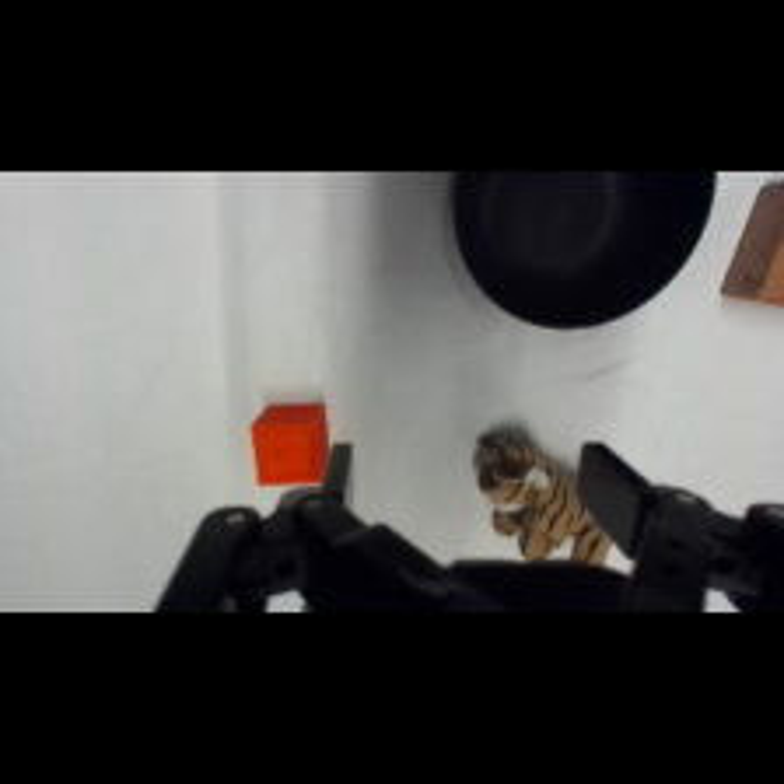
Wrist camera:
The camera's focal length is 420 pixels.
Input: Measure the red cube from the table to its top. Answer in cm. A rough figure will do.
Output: 6 cm.
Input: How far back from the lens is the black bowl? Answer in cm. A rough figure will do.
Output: 35 cm.
